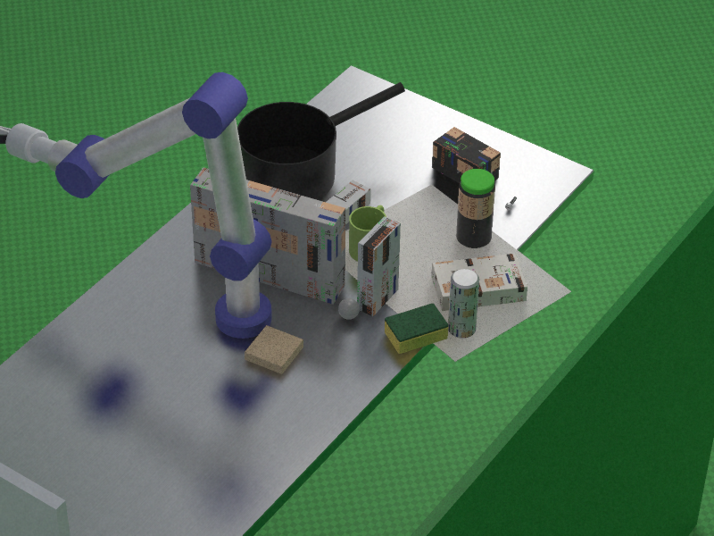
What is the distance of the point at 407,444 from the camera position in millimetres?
4704

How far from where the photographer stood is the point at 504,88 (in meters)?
5.72

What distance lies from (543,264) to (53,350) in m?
1.83

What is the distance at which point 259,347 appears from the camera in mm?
3656

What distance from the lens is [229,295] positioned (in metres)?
3.67

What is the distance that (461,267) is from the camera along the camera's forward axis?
3.79m

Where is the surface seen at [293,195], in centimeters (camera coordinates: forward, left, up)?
(370.0, 11.9, 13.5)

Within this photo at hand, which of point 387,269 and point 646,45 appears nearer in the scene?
point 387,269

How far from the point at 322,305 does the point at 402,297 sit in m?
0.15

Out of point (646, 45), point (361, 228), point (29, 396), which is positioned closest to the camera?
point (29, 396)

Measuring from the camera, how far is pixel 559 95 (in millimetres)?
5699

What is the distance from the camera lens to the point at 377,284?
3.70 meters

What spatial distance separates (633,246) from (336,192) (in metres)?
1.44

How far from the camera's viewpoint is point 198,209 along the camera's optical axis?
12.313ft

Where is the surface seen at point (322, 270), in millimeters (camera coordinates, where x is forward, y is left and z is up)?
(3723, 64, -4)

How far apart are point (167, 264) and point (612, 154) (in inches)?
78.72

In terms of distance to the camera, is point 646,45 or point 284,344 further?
point 646,45

